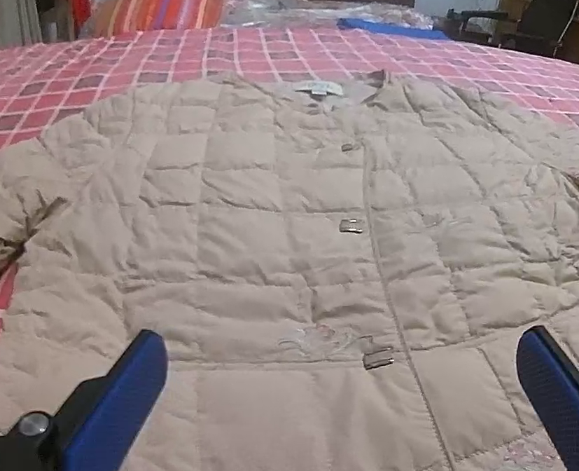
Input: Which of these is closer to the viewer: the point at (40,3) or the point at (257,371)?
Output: the point at (257,371)
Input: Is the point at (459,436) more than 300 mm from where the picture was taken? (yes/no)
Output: no
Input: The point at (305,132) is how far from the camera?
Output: approx. 339 mm
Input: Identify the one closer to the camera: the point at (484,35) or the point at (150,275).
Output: the point at (150,275)
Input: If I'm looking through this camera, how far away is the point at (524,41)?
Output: approx. 1778 mm
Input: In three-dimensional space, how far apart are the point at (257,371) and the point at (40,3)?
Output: approx. 2228 mm
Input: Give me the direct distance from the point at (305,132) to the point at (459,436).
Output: approx. 256 mm
